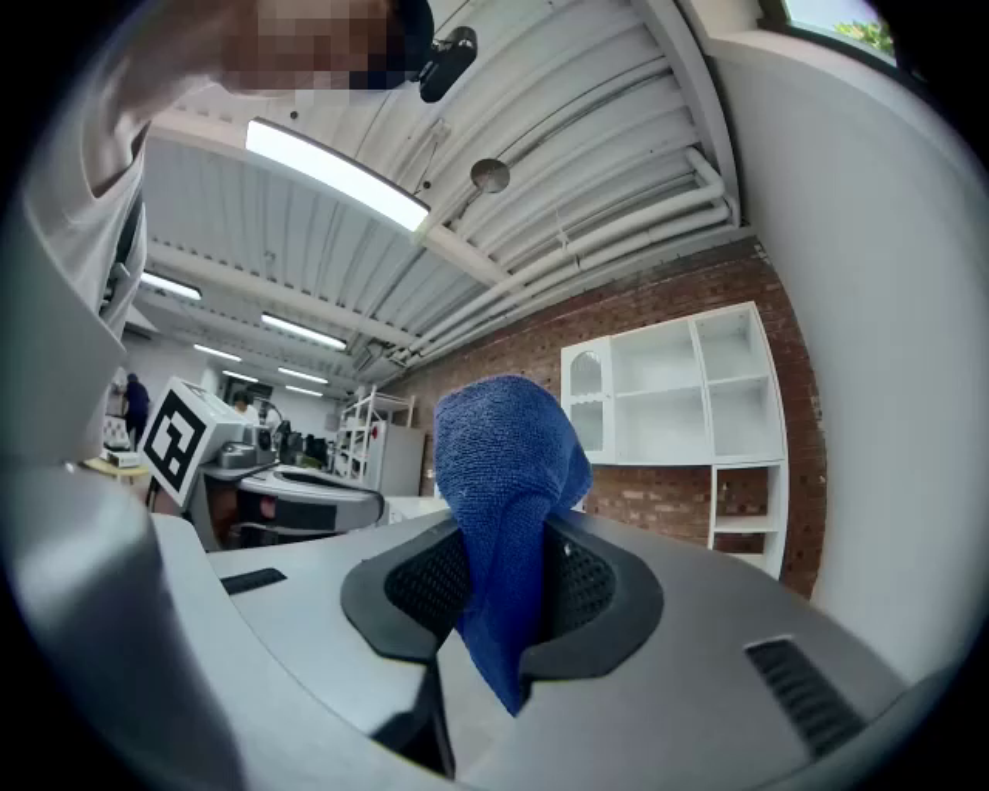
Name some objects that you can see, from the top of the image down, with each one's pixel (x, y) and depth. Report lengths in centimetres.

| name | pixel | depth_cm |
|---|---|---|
| white cabinet | [586, 368] | 118.7 |
| white shelf cabinet | [702, 388] | 78.2 |
| white cabinet | [393, 467] | 243.2 |

